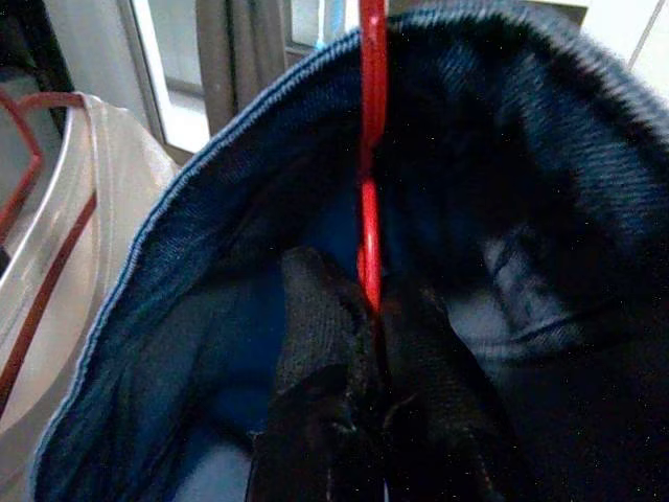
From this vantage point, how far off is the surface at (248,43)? 81.6cm
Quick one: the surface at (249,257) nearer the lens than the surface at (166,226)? no
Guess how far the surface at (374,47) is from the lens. 6.3cm
